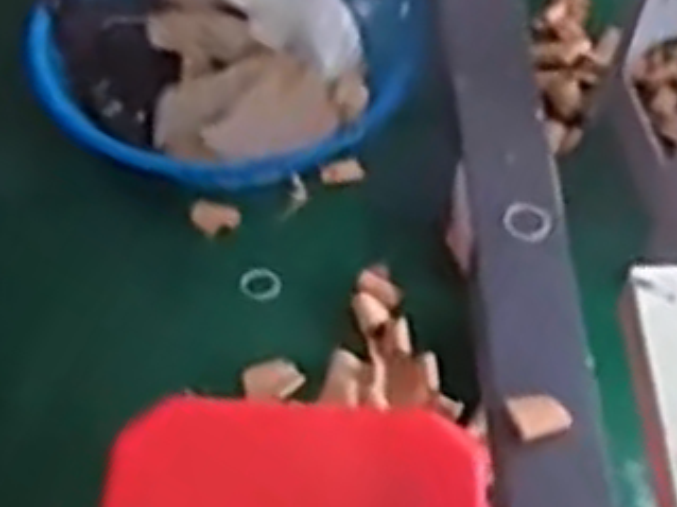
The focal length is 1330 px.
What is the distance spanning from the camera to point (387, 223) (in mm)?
1737

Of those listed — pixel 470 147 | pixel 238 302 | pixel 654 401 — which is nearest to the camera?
pixel 654 401

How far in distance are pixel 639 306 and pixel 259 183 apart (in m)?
0.99

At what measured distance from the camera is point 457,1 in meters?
1.62

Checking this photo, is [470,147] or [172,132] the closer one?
[470,147]

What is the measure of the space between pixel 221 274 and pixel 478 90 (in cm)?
42.4

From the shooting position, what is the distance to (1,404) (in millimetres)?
1619

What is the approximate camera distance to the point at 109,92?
1.79 metres

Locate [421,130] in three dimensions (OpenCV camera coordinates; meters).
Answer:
(0.108, -0.161, 1.761)

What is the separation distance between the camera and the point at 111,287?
66.42 inches

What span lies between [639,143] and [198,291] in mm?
579

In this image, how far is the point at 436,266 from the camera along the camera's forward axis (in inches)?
66.96

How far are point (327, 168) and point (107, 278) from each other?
1.074ft

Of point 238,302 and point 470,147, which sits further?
point 238,302

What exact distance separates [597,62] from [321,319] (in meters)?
0.55

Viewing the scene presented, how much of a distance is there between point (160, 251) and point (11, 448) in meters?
0.32

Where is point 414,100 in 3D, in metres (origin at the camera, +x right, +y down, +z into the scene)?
(0.100, -0.201, 1.762)

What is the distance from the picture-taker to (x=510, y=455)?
1381 mm

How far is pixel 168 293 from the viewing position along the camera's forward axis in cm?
169.1

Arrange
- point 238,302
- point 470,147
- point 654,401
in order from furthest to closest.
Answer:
point 238,302 > point 470,147 > point 654,401

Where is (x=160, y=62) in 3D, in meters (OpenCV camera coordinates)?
(-0.244, -0.261, 1.813)

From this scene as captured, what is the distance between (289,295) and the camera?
1.70 meters
